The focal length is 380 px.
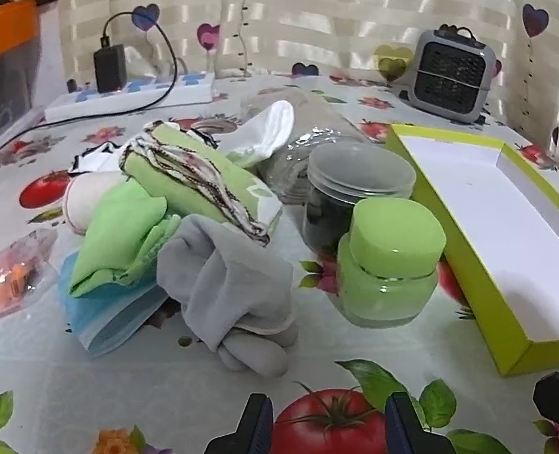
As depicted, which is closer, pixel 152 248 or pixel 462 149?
pixel 152 248

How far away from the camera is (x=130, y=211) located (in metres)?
0.209

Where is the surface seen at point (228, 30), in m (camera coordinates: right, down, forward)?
(-0.090, -0.329, 0.574)

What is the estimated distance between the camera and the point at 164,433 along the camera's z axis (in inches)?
6.14

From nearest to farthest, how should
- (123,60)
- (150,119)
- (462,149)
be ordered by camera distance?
(462,149), (150,119), (123,60)

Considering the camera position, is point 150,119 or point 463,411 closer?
point 463,411

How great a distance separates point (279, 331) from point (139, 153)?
142 mm

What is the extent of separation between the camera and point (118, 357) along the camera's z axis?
0.623ft

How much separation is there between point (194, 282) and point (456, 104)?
0.497 metres

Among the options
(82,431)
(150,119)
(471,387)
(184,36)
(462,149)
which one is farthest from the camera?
(184,36)

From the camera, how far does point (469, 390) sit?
0.572 feet

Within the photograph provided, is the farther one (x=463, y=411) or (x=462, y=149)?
(x=462, y=149)

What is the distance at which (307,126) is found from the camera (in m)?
0.282

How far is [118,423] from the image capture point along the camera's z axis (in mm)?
159

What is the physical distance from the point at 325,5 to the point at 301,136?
0.410m

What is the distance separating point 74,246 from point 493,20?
2.420 feet

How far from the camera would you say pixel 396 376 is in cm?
18.4

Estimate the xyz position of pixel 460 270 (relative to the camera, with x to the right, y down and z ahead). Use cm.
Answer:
(12.0, 2.6, 23.5)

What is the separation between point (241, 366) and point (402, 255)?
0.321 ft

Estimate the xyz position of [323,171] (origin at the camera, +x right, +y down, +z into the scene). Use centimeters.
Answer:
(2.6, -3.5, 23.2)

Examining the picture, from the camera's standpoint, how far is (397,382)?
18.1cm

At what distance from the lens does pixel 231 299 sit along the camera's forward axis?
168mm

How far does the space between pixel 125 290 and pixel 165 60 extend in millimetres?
526
